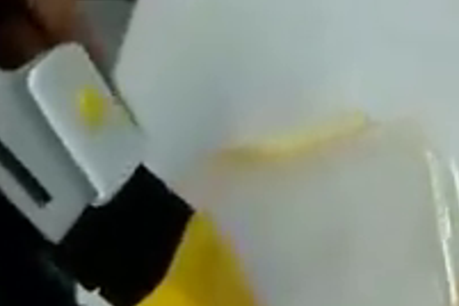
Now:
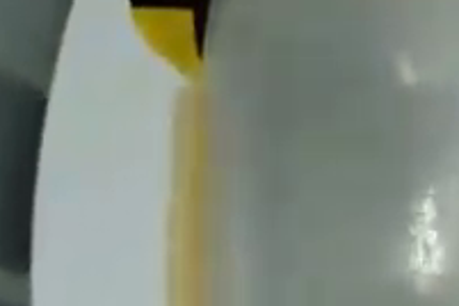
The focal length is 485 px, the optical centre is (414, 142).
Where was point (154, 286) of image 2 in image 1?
hidden
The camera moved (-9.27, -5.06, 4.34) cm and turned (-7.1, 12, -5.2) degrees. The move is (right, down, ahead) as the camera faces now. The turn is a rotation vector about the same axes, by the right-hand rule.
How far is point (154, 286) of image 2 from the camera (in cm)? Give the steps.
Match in image 1: hidden, so can't triangulate
Estimated depth ~ 17.4 cm
